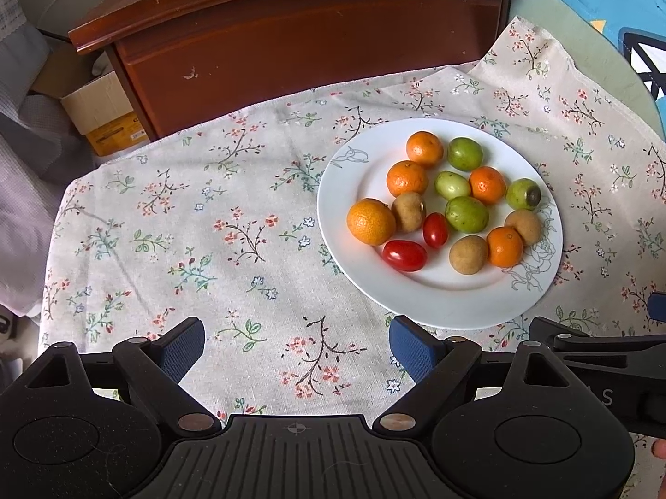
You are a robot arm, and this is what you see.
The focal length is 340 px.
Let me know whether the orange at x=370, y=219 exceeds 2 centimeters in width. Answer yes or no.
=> yes
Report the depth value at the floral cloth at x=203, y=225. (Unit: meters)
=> 0.288
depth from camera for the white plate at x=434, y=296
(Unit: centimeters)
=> 21.2
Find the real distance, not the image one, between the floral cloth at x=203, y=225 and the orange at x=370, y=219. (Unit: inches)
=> 5.6
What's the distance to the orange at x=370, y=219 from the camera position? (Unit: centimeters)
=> 22.7
